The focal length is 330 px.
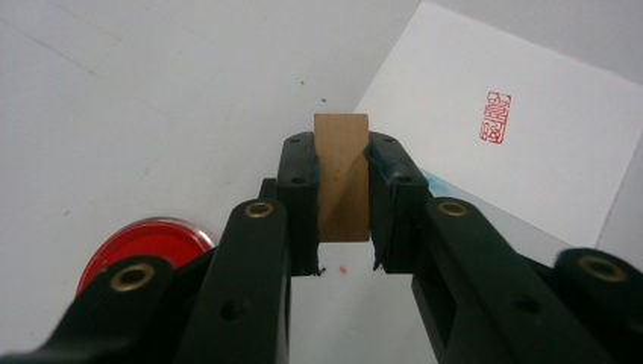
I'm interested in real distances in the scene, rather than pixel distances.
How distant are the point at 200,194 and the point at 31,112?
0.138 meters

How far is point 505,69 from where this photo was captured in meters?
0.199

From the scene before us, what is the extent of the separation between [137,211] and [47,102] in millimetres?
108

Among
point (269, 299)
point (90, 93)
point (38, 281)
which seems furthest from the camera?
point (90, 93)

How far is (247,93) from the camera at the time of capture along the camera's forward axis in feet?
0.685

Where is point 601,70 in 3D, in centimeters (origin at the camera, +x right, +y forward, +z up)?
(16.7, 19.3, 6.6)

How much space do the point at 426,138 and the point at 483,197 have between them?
0.147 ft

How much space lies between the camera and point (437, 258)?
7.1 cm

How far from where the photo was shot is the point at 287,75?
0.688 ft

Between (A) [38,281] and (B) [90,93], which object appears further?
(B) [90,93]

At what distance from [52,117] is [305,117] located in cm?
17.0

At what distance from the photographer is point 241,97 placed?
208 millimetres

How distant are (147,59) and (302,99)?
0.370 ft

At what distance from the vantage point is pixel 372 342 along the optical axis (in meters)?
0.164

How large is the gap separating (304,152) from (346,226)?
2.7 centimetres

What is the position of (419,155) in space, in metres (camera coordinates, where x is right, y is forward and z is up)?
(0.057, 0.189, 0.015)

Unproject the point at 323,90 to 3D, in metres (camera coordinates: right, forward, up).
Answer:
(0.002, 0.205, 0.057)

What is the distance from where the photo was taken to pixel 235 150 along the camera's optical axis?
7.82 inches

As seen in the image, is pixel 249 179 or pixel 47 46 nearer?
pixel 249 179

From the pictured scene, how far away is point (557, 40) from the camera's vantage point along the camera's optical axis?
20.1 cm

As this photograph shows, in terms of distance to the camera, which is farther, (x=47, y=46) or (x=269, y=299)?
(x=47, y=46)

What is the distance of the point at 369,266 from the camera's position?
6.87 inches

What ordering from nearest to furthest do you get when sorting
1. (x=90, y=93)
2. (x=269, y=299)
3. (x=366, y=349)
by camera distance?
1. (x=269, y=299)
2. (x=366, y=349)
3. (x=90, y=93)
